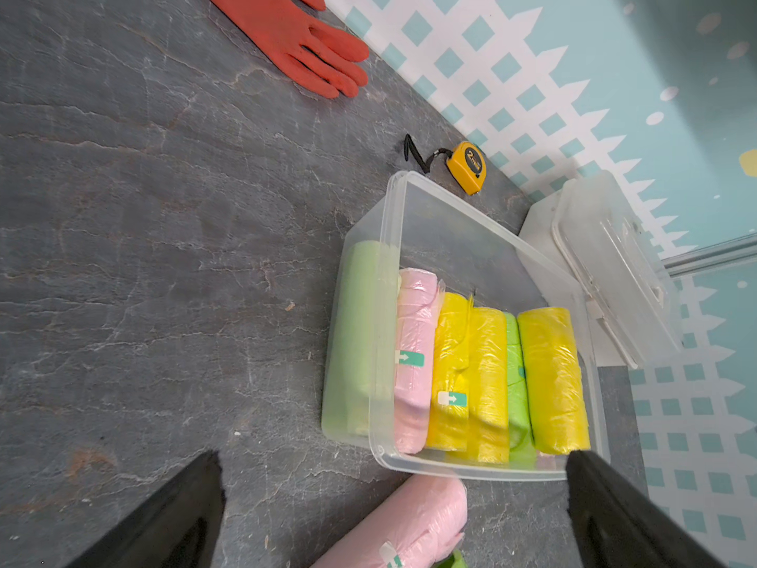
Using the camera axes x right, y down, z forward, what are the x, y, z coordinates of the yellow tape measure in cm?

[10.1, -13.5, 46.2]

